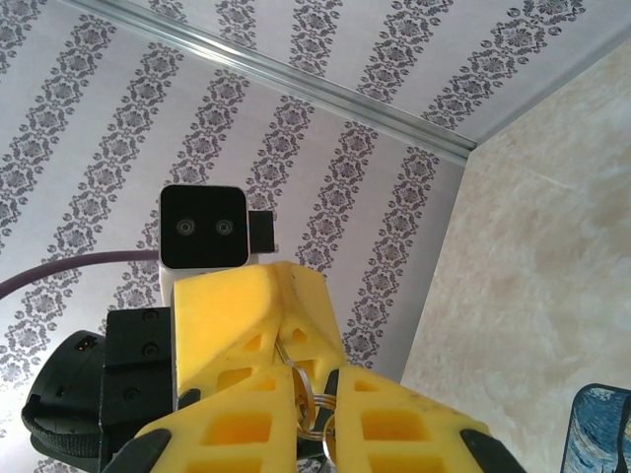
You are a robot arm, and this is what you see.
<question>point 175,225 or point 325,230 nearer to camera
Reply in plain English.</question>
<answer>point 175,225</answer>
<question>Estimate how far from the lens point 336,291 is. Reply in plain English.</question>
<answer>Its depth is about 71.7 cm.</answer>
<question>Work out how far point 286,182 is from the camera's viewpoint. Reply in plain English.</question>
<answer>It's roughly 73.4 cm from the lens.</answer>
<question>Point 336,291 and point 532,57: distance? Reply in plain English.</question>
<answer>About 46.9 cm, straight-line.</answer>
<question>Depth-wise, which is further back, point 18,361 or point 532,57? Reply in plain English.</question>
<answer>Farther: point 18,361</answer>
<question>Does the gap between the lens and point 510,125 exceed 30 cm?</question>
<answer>yes</answer>
